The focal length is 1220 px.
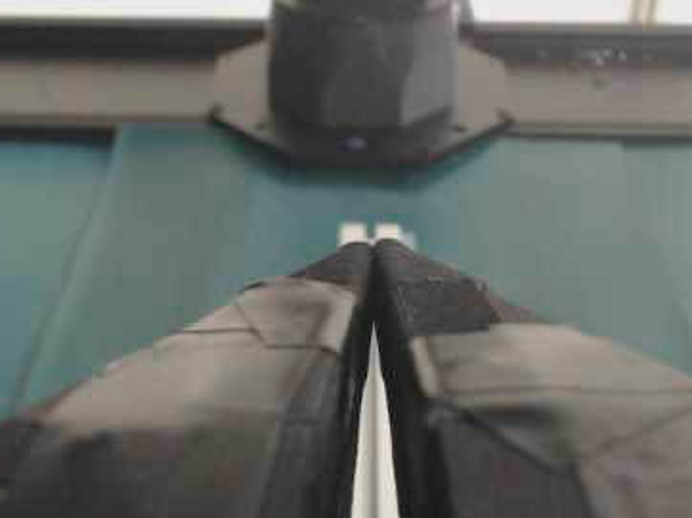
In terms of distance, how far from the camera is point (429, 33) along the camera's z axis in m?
0.696

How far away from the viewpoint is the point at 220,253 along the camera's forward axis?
24.99 inches

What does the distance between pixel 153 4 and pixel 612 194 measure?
27.53 inches

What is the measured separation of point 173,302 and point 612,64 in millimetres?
414

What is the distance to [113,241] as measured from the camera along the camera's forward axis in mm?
644

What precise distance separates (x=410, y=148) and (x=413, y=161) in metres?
0.010

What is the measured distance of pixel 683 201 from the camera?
0.686m

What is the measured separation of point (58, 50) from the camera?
873 mm

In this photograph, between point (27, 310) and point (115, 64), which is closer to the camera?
point (27, 310)

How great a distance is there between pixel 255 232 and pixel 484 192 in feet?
0.444

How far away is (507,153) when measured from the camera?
73.2cm

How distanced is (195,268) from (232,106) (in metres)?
0.170

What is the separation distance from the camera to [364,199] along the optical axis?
26.77 inches

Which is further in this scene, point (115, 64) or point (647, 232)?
point (115, 64)

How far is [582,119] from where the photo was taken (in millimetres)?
776

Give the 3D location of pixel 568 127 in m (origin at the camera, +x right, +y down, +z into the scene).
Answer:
(0.139, -0.082, 0.753)

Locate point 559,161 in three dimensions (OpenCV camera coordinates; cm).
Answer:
(12.7, -5.8, 72.3)

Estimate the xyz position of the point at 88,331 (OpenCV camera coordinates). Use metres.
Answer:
(-0.120, 0.034, 0.575)

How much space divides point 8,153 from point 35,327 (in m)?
0.188

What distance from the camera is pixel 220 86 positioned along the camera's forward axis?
2.565 ft
